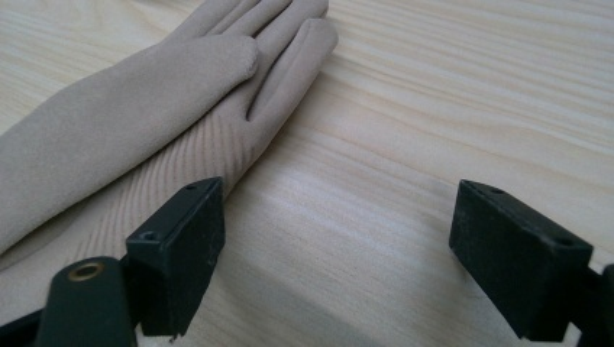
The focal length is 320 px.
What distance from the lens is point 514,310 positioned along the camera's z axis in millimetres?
69

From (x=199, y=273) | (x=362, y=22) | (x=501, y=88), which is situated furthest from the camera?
(x=362, y=22)

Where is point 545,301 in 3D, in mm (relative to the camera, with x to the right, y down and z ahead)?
(48, 26, 63)

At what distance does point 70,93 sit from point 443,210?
14.2 cm

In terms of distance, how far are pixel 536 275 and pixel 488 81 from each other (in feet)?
0.354

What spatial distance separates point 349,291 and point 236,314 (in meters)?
0.036

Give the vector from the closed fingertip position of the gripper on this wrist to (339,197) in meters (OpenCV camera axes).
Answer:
(0.003, 0.000, 0.004)

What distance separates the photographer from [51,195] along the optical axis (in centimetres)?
8.9

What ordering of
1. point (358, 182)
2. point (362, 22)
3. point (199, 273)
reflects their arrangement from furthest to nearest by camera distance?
point (362, 22) > point (358, 182) > point (199, 273)

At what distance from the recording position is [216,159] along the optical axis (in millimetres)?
99

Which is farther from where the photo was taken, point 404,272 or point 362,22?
point 362,22

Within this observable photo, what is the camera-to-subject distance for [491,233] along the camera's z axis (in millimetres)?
76

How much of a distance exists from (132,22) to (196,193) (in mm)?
134

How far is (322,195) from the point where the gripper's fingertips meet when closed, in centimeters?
0.5

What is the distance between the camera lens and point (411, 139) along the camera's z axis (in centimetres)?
12.8

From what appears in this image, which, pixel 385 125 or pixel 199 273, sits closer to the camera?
pixel 199 273

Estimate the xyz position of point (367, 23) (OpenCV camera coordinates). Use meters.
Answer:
(0.032, -0.078, 0.162)

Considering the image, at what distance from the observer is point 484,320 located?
3.80 inches

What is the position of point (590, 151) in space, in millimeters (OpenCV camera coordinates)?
(114, -9, 125)

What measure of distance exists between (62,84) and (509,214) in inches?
7.10

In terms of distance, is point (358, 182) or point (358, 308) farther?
point (358, 182)

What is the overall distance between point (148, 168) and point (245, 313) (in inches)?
2.17

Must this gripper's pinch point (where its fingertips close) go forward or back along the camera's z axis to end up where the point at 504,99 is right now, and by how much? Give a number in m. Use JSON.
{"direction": "forward", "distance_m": 0.025}

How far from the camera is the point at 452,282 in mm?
102

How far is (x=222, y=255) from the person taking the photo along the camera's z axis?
0.350 feet

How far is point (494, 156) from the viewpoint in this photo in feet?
0.407

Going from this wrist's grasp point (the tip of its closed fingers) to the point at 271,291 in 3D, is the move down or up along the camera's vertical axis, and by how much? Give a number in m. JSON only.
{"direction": "down", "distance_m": 0.029}
